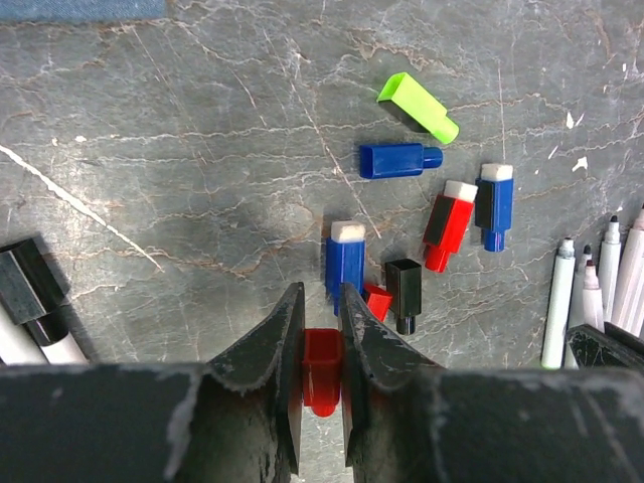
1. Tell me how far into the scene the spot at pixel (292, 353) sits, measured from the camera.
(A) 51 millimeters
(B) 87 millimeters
(B)
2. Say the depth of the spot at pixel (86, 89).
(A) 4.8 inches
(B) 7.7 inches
(A)
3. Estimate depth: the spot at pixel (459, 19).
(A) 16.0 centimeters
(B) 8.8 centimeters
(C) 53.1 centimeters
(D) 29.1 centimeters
(A)
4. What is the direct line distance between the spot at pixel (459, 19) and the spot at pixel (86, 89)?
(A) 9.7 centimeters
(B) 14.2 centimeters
(B)
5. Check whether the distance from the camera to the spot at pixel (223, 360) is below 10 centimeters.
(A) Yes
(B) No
(A)
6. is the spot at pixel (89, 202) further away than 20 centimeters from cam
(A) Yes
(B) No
(B)
